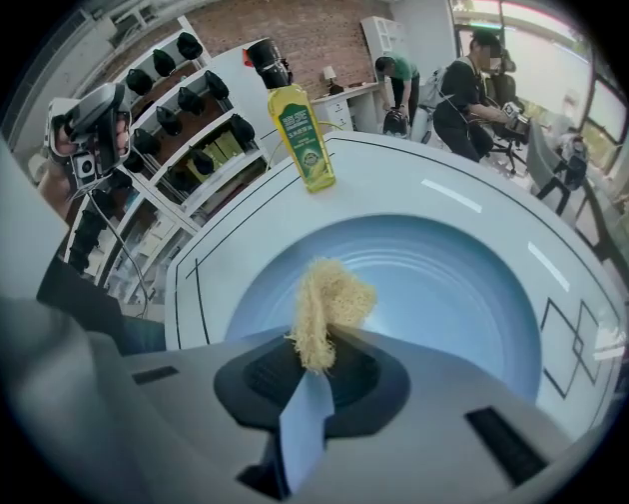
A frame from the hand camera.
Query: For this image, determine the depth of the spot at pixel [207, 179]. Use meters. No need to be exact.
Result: ~1.27 meters.
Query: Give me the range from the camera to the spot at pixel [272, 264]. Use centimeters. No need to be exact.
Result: ~14 centimeters.
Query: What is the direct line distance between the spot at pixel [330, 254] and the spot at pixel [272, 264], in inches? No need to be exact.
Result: ~2 inches.
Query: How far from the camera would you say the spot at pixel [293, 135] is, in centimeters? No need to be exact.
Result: ~16 centimeters.
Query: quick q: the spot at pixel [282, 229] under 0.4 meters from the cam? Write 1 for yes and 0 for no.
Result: 1
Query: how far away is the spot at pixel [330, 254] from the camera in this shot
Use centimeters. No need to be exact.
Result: ~15 centimeters.
